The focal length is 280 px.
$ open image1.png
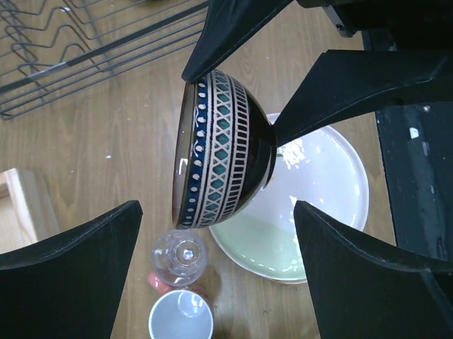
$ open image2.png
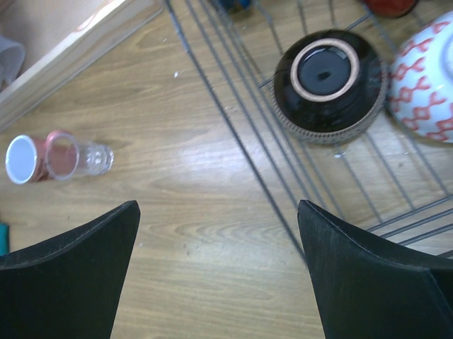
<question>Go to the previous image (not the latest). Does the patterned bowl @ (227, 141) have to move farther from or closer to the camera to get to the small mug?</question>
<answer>farther</answer>
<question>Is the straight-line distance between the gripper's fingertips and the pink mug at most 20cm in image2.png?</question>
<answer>nope</answer>
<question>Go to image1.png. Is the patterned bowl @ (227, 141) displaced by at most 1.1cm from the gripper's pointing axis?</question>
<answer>nope</answer>
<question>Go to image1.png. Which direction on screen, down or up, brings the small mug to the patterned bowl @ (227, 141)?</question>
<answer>up</answer>
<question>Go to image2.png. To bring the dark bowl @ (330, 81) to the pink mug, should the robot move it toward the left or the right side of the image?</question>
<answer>left</answer>
